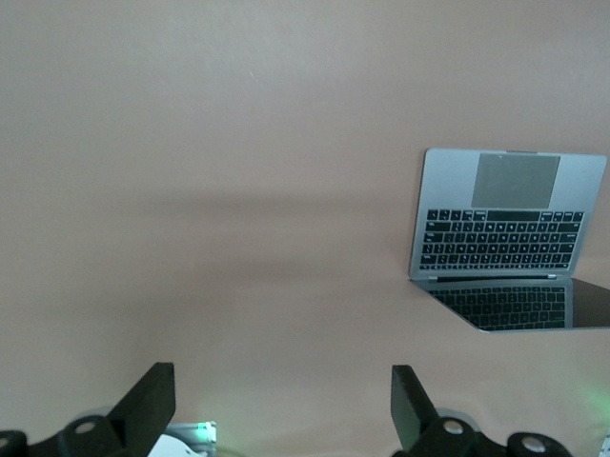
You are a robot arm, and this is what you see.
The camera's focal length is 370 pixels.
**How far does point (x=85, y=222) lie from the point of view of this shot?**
Approximately 506 mm

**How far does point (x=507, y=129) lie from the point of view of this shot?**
Approximately 545 mm

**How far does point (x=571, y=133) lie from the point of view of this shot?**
Approximately 561 mm

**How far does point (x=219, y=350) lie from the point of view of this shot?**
Approximately 596 mm

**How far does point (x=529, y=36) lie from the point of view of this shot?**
Approximately 508 mm

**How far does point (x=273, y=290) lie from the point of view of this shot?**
Approximately 576 mm

